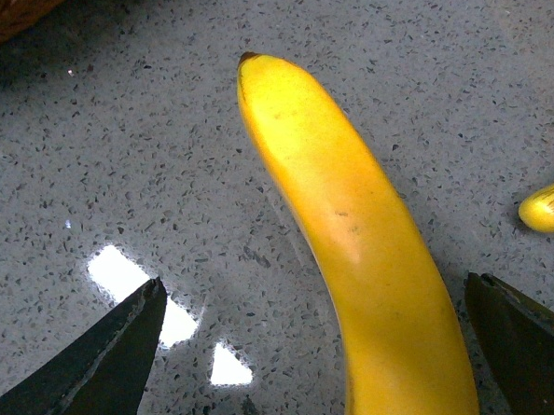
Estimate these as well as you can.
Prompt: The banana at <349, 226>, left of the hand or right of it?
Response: right

